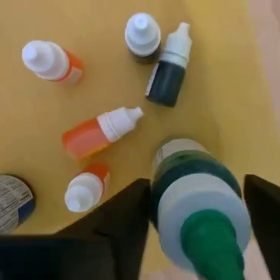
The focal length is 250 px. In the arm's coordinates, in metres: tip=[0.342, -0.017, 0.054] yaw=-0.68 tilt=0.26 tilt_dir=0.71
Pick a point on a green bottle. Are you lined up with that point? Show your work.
Green bottle: at (196, 198)
Spot straight below the gripper: (199, 183)
Error right in the picture ≈ -0.006 m
Error up in the picture ≈ 0.006 m, after correcting for the viewing angle (in raw pixels, the point is below the landing spot)
Picture right, in the arm's axes = (cos(yaw), sin(yaw)) = (cos(-0.68), sin(-0.68)) = (0.778, -0.629)
Picture up, in the arm's axes = (-sin(yaw), cos(yaw)) = (0.629, 0.778)
Move = error right · picture right + error up · picture up = -0.006 · (0.778, -0.629) + 0.006 · (0.629, 0.778) = (-0.001, 0.008) m
Goal = tip + move = (0.342, -0.017) + (-0.001, 0.008) = (0.341, -0.009) m
Length of the move = √((-0.001)² + 0.008²) = 0.008 m
Lined up (within 0.02 m)? 0.008 < 0.02, so yes
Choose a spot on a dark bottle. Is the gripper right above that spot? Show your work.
Dark bottle: at (169, 74)
Spot straight below the gripper: (199, 183)
Error right in the picture ≈ -0.011 m
Error up in the picture ≈ 0.054 m
Picture right, in the arm's axes = (cos(yaw), sin(yaw)) = (cos(-0.68), sin(-0.68)) = (0.778, -0.629)
Picture up, in the arm's axes = (-sin(yaw), cos(yaw)) = (0.629, 0.778)
Move = error right · picture right + error up · picture up = -0.011 · (0.778, -0.629) + 0.054 · (0.629, 0.778) = (0.025, 0.049) m
Goal = tip + move = (0.342, -0.017) + (0.025, 0.049) = (0.367, 0.032) m
Length of the move = √(0.025² + 0.049²) = 0.055 m
Lined up (within 0.02 m)? 0.055 ≥ 0.02, so no
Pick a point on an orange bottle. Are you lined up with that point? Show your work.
Orange bottle: at (99, 130)
Spot straight below the gripper: (199, 183)
Error right in the picture ≈ -0.052 m
Error up in the picture ≈ 0.021 m
Picture right, in the arm's axes = (cos(yaw), sin(yaw)) = (cos(-0.68), sin(-0.68)) = (0.778, -0.629)
Picture up, in the arm's axes = (-sin(yaw), cos(yaw)) = (0.629, 0.778)
Move = error right · picture right + error up · picture up = -0.052 · (0.778, -0.629) + 0.021 · (0.629, 0.778) = (-0.027, 0.049) m
Goal = tip + move = (0.342, -0.017) + (-0.027, 0.049) = (0.315, 0.032) m
Length of the move = √((-0.027)² + 0.049²) = 0.056 m
Lined up (within 0.02 m)? 0.056 ≥ 0.02, so no
